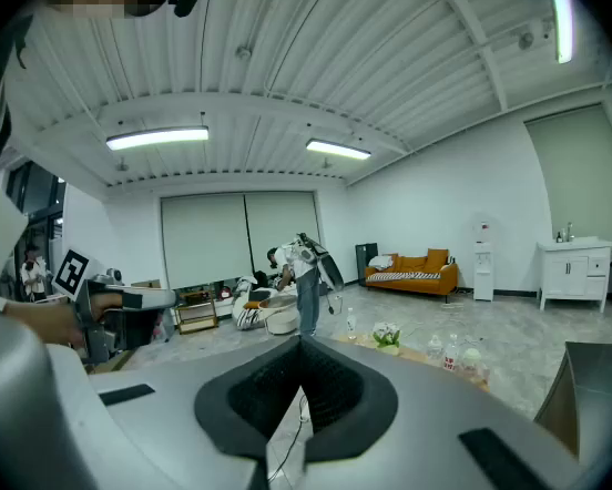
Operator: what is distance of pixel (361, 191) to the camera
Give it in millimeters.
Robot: Approx. 4114 millimeters
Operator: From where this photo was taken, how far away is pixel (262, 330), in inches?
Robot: Approx. 90.0 inches
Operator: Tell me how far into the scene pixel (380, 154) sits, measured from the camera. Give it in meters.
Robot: Approx. 3.201 meters
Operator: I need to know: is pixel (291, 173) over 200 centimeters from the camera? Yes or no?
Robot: Yes
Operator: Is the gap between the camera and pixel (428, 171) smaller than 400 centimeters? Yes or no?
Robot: Yes
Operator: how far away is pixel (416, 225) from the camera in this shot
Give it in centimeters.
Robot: Approx. 298.9 centimeters
